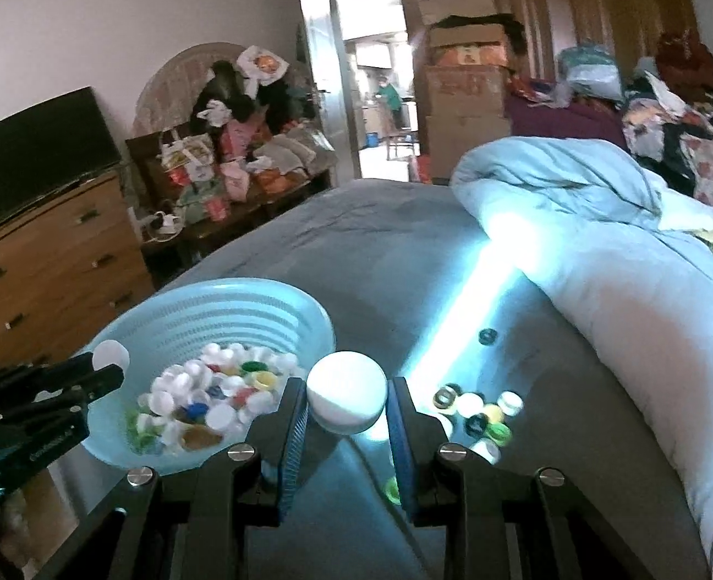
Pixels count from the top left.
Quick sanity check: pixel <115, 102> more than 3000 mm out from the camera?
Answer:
No
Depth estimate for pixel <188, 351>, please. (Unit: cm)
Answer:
49.3 cm
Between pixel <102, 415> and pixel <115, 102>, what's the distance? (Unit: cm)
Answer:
166.5 cm
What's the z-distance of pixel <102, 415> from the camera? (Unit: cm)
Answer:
31.3 cm
